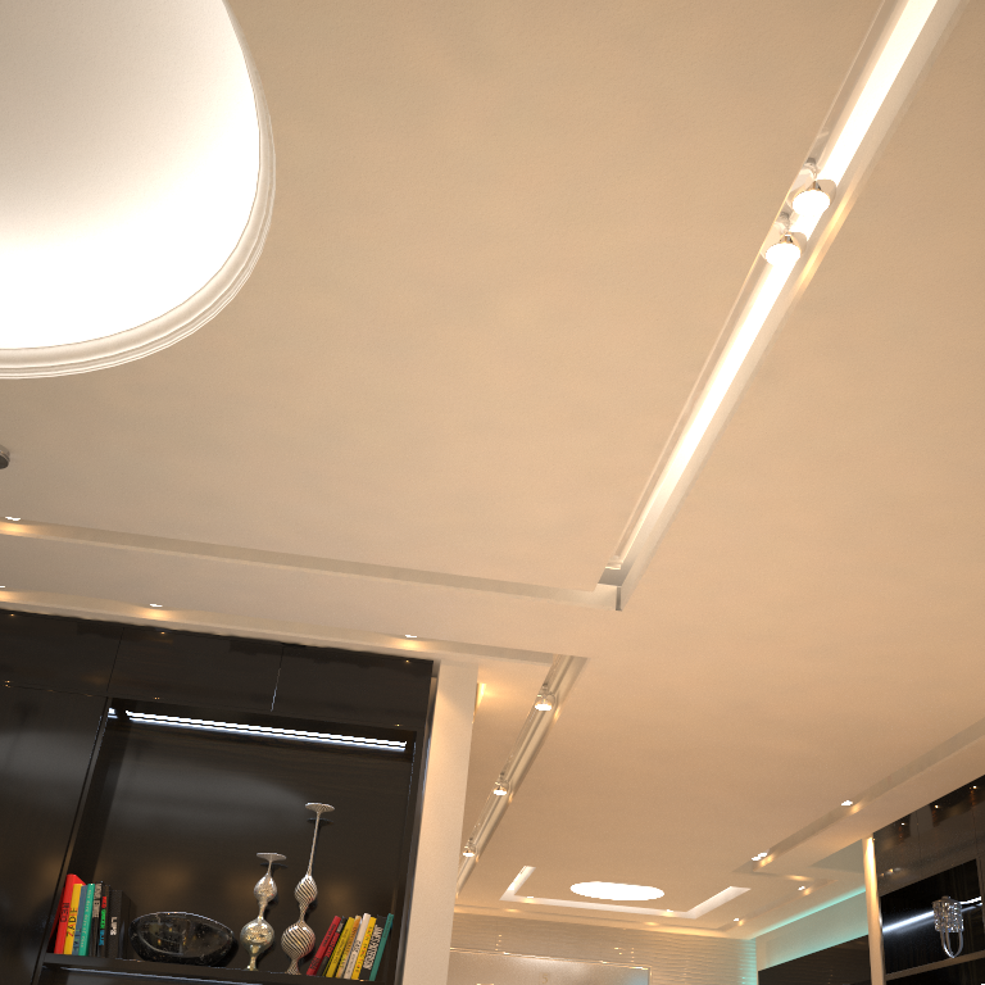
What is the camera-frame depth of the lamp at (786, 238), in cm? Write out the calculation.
Edges: (795, 211), (775, 268)
Real size parallel to the image plane ≈ 13.3 cm
Size in pixels = √((795 - 775)² + (268 - 211)²) = 60 px
Focal length ≈ 1140 px
Depth = focal length · real size / size in pixels = 1140 · 13.3 / 60 = 252.7 cm
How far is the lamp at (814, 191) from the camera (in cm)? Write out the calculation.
Edges: (815, 160), (797, 215)
Real size parallel to the image plane ≈ 11.9 cm
Size in pixels = √((815 - 797)² + (215 - 160)²) = 58 px
Depth = focal length · real size / size in pixels = 1140 · 11.9 / 58 = 233.9 cm
